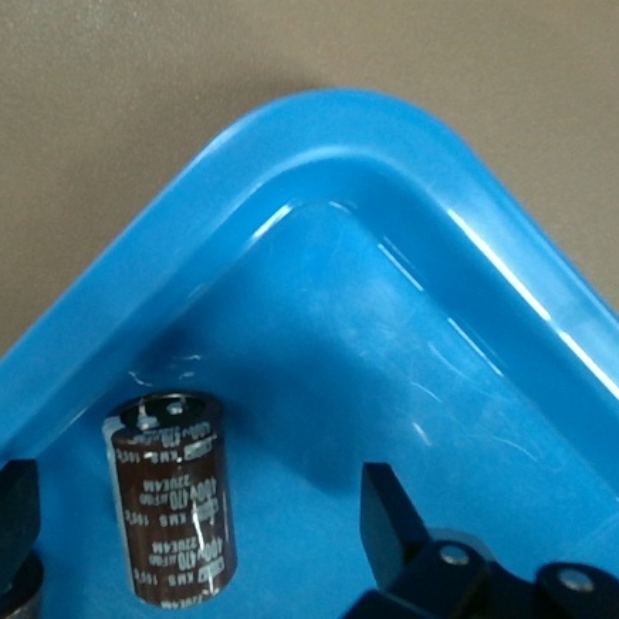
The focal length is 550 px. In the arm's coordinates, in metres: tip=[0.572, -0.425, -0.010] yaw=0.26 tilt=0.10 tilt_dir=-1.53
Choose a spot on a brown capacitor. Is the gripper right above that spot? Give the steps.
Brown capacitor: pixel (175, 499)
Going straight down, the gripper lands at: (200, 492)
Error right in the picture ~ -0.002 m
Error up in the picture ~ 0.019 m
Picture right, in the arm's axes = (cos(yaw), sin(yaw)) = (cos(0.26), sin(0.26)) = (0.966, 0.257)
Picture up, in the arm's axes = (-sin(yaw), cos(yaw)) = (-0.257, 0.966)
Move = error right * picture right + error up * picture up = -0.002 * (0.966, 0.257) + 0.019 * (-0.257, 0.966) = (-0.007, 0.018) m
New position = tip + move = (0.572, -0.425) + (-0.007, 0.018) = (0.565, -0.407) m
Distance to move = sqrt((-0.007)**2 + 0.018**2) = 0.019 m
Lined up (within 0.02 m)? 0.019 < 0.02, so yes
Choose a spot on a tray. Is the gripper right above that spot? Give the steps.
Tray: pixel (345, 124)
Going straight down, the gripper lands at: (200, 492)
Error right in the picture ~ 0.035 m
Error up in the picture ~ 0.101 m
Picture right, in the arm's axes = (cos(yaw), sin(yaw)) = (cos(0.26), sin(0.26)) = (0.966, 0.257)
Picture up, in the arm's axes = (-sin(yaw), cos(yaw)) = (-0.257, 0.966)
Move = error right * picture right + error up * picture up = 0.035 * (0.966, 0.257) + 0.101 * (-0.257, 0.966) = (0.008, 0.107) m
New position = tip + move = (0.572, -0.425) + (0.008, 0.107) = (0.580, -0.318) m
Distance to move = sqrt(0.008**2 + 0.107**2) = 0.107 m
Lined up (within 0.02 m)? 0.107 >= 0.02, so no
